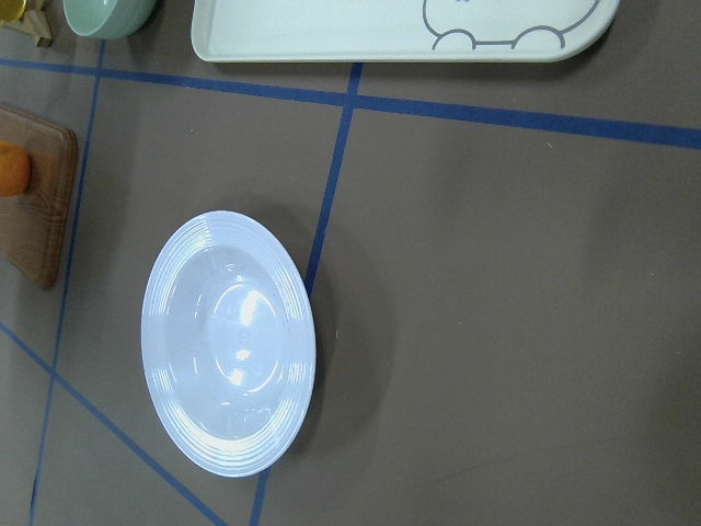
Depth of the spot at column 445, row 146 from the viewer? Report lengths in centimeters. I'd estimate 34.2 cm.
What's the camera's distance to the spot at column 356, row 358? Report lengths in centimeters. Estimated at 38.3 cm.
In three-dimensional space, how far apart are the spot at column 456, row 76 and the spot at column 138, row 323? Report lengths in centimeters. They're about 42.4 cm apart.
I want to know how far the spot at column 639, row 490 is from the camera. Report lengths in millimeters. 272 mm.
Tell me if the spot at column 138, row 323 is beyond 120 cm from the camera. no
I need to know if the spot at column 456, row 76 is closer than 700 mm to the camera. yes
